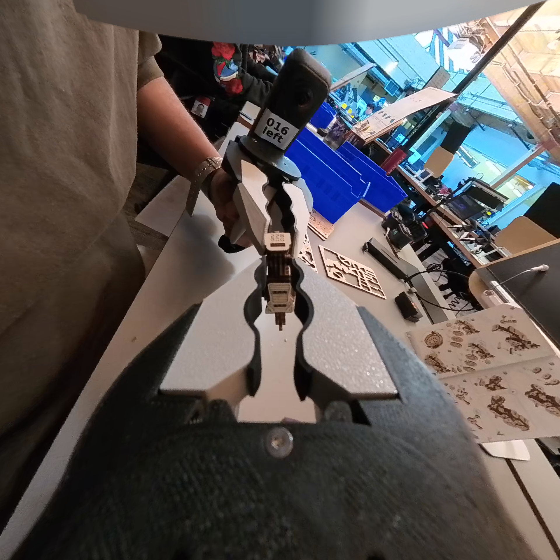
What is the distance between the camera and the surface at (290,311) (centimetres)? 16.7 cm
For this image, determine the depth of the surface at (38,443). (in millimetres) 140 mm
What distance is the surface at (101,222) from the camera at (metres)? 0.179 m
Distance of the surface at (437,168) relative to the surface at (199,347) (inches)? 124.8 in
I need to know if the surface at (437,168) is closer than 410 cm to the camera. yes
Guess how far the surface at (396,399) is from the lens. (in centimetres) 6.2 cm
